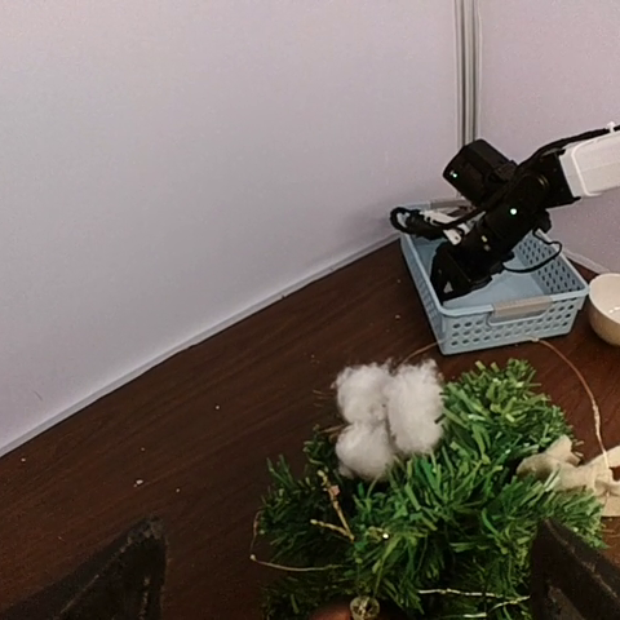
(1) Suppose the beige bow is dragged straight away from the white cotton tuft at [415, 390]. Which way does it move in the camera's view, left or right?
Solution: Right
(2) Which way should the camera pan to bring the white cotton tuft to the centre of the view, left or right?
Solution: Right
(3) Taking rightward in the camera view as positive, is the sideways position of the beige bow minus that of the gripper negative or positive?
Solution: Positive
